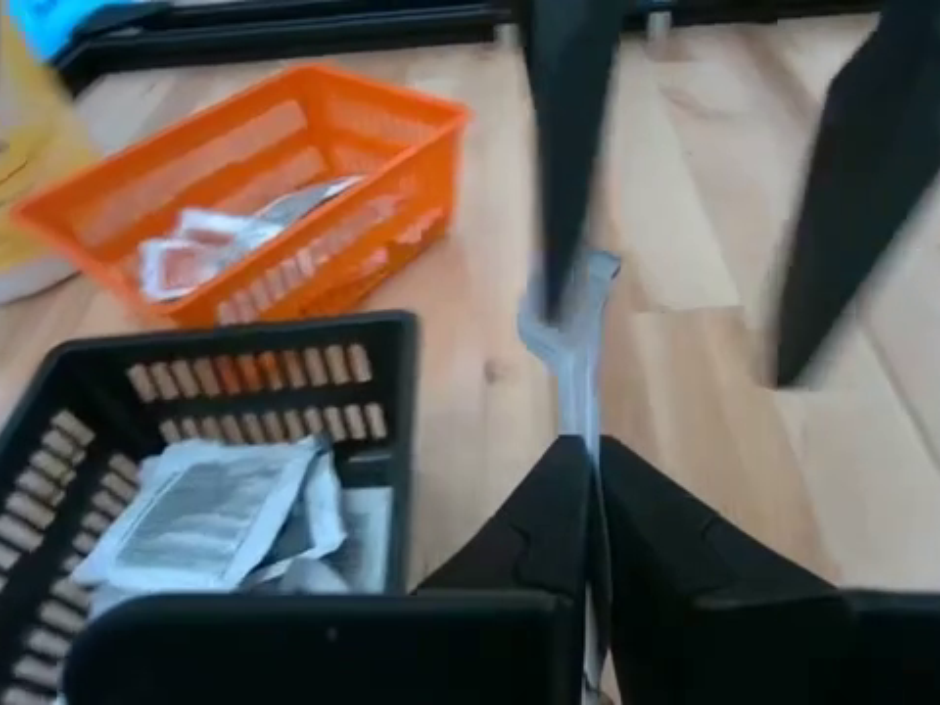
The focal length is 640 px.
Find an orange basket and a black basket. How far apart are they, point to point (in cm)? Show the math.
Orange basket: pixel (320, 126), depth ≈ 33.3 cm
Black basket: pixel (267, 382), depth ≈ 20.4 cm
Gap in the image plane ≈ 13.3 cm
Depth gap = 33.3 - 20.4 = 12.9 cm
Distance = √(gap in the image plane² + depth gap²) = √(13.3² + 12.9²) = 18.5 cm
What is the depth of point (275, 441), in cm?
21.9
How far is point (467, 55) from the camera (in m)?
0.46
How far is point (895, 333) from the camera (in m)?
0.25
